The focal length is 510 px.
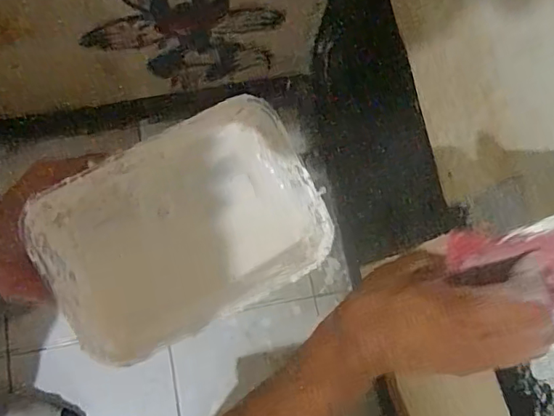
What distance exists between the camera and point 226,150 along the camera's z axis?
35.0 cm

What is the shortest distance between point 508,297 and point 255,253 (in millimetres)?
162

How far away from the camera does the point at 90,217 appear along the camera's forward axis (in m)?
0.34

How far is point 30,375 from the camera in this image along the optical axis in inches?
35.89

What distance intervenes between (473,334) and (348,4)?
0.64 m

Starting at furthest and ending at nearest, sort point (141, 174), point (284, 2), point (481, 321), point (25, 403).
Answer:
point (25, 403) > point (284, 2) > point (141, 174) > point (481, 321)

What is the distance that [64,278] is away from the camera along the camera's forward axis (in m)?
0.31

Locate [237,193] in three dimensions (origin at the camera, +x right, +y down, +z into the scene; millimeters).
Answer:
(-27, -10, 355)

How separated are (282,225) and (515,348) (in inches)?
6.30

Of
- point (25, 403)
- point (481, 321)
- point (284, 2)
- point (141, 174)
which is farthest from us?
point (25, 403)

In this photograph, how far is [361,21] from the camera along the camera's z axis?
798mm

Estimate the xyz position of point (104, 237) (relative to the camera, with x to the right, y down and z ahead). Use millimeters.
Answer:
(-117, 20, 346)

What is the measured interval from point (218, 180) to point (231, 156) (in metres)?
0.02

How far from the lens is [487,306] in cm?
27.5

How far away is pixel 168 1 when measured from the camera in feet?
2.27

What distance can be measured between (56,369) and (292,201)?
76.1cm

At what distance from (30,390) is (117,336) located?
0.72 m

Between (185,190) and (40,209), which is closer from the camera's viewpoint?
(40,209)

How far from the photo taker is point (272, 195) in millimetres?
356

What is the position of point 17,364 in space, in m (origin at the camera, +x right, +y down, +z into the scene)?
(-0.460, 0.277, 0.905)

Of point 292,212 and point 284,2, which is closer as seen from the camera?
point 292,212

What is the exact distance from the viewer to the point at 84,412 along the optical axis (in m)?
0.93

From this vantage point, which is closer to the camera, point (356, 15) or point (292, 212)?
point (292, 212)
